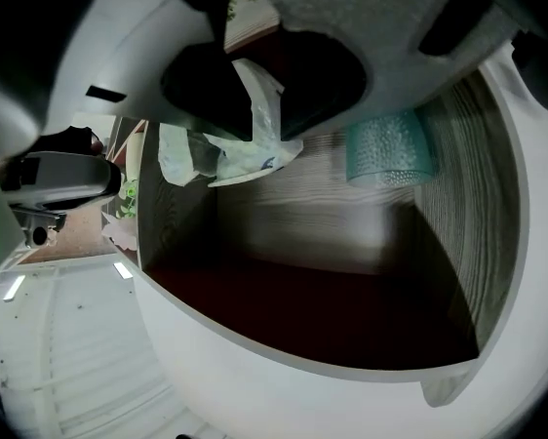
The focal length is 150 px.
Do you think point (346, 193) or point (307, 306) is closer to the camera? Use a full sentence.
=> In this photo, of point (346, 193) and point (307, 306), the one closer to the camera is point (307, 306).
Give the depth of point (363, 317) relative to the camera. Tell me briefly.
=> Along the camera's viewing axis, point (363, 317) is 3.4 in out.
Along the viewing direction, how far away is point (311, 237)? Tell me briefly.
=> Point (311, 237) lies at roughly 7.4 in from the camera.
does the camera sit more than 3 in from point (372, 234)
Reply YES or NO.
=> YES
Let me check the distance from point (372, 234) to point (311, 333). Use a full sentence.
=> Point (311, 333) lies at a distance from point (372, 234) of about 5.2 in.
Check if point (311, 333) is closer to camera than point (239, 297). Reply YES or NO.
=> YES
